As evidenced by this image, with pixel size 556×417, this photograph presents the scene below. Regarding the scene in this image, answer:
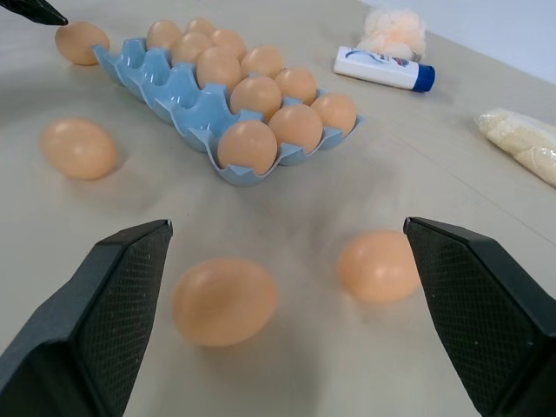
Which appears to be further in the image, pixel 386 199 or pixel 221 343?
pixel 386 199

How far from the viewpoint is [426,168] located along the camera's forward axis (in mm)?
309

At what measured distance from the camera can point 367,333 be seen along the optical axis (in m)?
0.176

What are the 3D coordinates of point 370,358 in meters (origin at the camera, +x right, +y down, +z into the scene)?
(0.047, 0.074, 0.166)

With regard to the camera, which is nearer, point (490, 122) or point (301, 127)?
point (301, 127)

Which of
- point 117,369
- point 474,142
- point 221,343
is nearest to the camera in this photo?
point 117,369

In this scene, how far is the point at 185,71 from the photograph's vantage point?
294 mm

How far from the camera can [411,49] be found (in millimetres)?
458

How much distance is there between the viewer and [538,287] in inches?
2.47

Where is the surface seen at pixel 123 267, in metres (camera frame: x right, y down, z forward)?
(-0.031, 0.012, 0.070)

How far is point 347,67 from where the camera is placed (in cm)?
42.2

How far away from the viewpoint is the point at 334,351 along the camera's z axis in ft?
0.548

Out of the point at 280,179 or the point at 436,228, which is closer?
the point at 436,228

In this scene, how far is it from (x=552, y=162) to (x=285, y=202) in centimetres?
26.7

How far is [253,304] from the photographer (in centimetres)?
16.3

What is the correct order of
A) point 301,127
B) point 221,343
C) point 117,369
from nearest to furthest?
point 117,369, point 221,343, point 301,127

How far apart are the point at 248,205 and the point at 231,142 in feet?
0.152

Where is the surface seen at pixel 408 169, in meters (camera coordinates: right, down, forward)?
(0.121, -0.033, 0.305)

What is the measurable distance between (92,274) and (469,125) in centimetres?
42.3

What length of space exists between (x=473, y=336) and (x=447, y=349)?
12 mm

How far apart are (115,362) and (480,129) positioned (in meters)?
0.414

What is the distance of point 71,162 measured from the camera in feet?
0.693

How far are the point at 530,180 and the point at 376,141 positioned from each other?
5.76 inches
